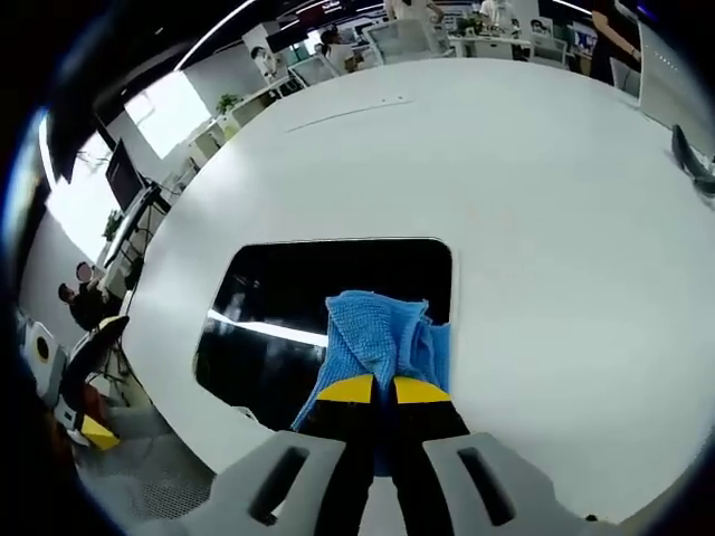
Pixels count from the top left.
1. If you measured straight from the point at <363, 304> to the point at <304, 76> with a ruler, what would you get? I need it in cm.
228 cm
2. Is it the blue cleaning cloth at <373, 335> or the big white table at <536, 179> that's closer to the camera?
The blue cleaning cloth
3. how about the point at <353, 75>, is it farther than 200 cm from the camera
Nope
4. What is the distance between the camera and the point at <304, 76>? I need it in cm.
148 cm
